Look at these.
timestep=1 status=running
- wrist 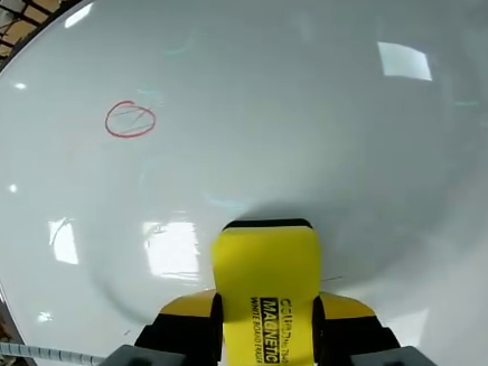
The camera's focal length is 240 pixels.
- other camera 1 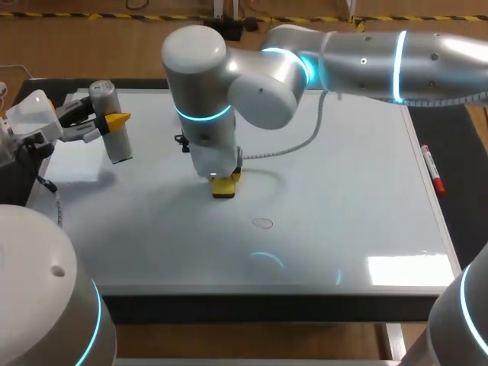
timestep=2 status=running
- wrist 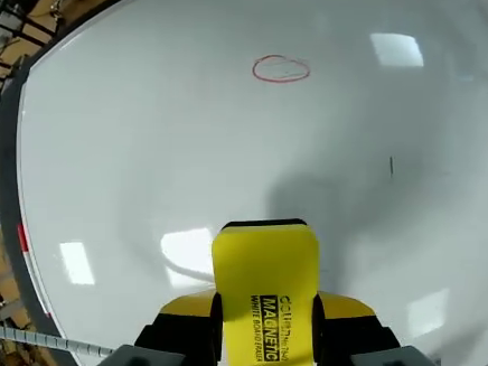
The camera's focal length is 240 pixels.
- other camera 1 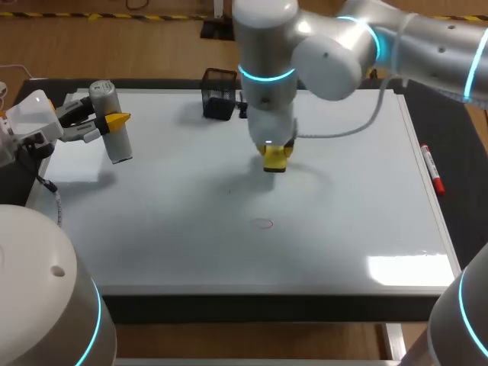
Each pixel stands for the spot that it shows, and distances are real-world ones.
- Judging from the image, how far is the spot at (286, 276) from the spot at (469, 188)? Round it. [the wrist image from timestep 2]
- Around 0.19 m
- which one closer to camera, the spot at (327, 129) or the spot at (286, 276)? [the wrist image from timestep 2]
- The spot at (286, 276)
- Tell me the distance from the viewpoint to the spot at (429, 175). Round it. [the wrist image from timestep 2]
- Around 0.15 m
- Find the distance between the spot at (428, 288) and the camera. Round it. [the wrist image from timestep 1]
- Around 0.11 m
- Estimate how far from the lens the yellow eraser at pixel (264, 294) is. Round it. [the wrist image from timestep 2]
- Around 0.09 m
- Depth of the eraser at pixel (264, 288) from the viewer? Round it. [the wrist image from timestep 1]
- Around 0.09 m
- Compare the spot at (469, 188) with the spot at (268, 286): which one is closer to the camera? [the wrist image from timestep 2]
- The spot at (268, 286)
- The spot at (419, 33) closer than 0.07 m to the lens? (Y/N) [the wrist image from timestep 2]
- N
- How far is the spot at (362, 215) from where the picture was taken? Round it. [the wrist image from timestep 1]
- Around 0.12 m
